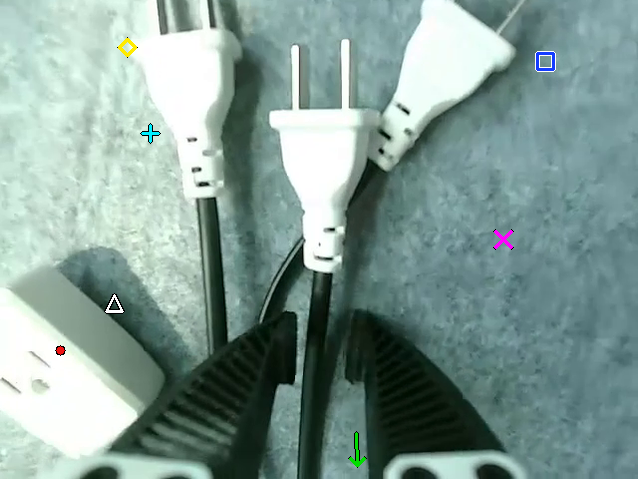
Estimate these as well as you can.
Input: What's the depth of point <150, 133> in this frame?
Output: Roughly 13.0cm from the viewpoint.
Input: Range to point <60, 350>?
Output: The depth is 11.6cm.
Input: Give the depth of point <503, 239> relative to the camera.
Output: Roughly 12.4cm.
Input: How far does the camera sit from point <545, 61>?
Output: I'd say 11.5cm.
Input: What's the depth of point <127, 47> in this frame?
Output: 12.6cm from the camera.
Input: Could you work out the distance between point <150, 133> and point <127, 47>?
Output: About 2.4cm, straight-line.
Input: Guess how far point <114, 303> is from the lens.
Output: 14.1cm, roughly.
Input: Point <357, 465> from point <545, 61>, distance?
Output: It's about 12.8cm.
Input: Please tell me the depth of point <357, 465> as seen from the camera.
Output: 14.2cm, roughly.
